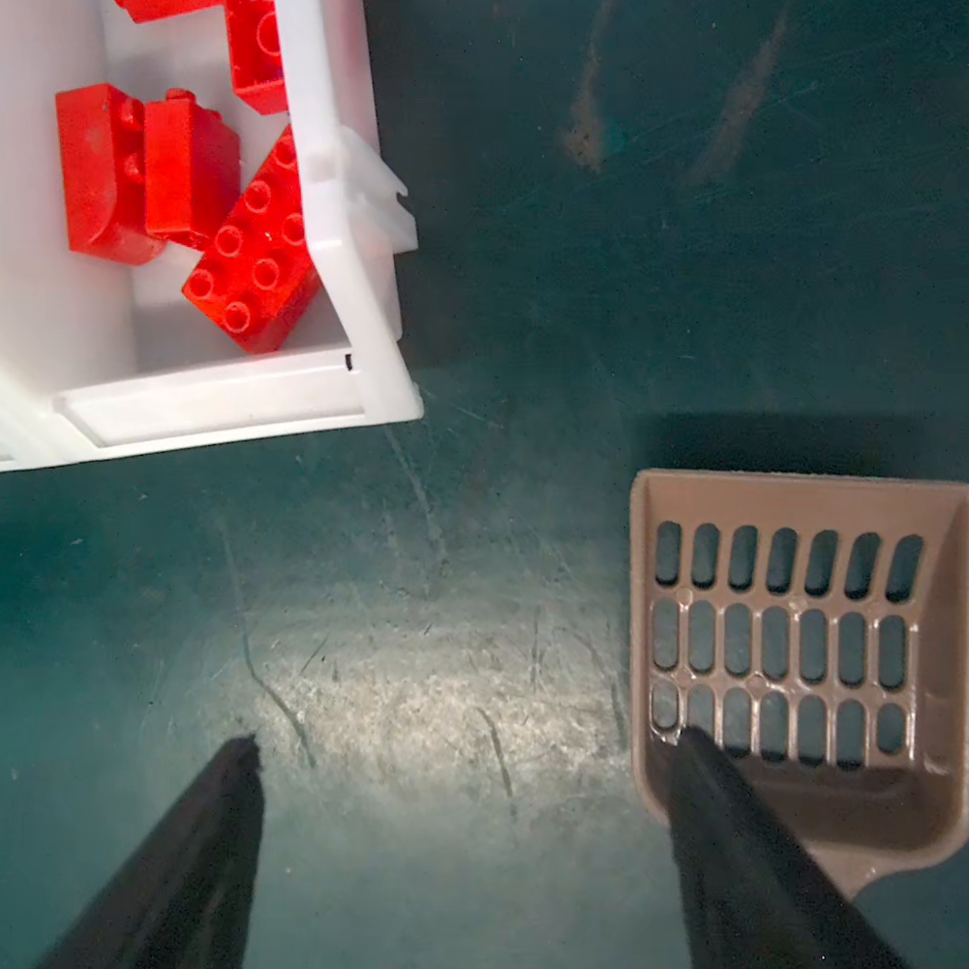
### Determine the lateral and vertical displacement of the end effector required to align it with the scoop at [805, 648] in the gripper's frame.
11.1cm right / 6.6cm down.

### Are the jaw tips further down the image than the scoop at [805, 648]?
Yes.

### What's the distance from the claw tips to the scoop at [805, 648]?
15.4cm.

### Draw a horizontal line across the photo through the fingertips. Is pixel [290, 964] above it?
No.

